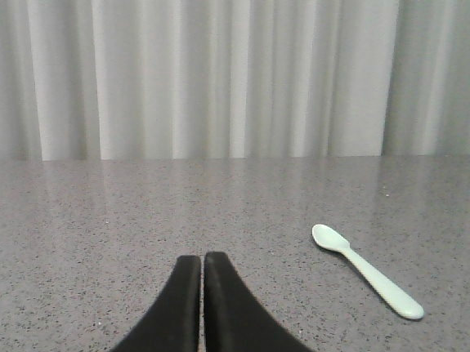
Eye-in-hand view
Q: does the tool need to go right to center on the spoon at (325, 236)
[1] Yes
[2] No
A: 1
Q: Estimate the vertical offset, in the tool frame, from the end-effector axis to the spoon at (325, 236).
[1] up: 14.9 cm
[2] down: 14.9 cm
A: 2
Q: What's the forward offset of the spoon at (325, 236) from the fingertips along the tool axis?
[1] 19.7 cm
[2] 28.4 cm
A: 2
